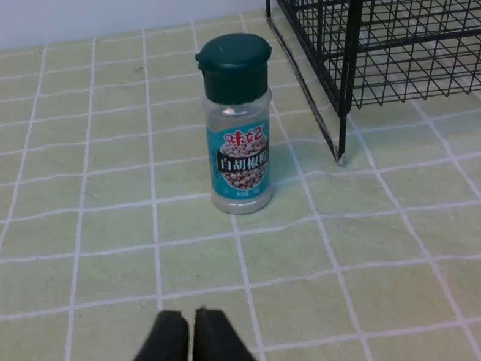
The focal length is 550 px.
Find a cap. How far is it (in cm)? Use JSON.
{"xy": [234, 55], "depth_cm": 28.0}
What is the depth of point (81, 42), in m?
0.54
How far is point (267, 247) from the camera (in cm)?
31.7
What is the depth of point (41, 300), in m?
0.31
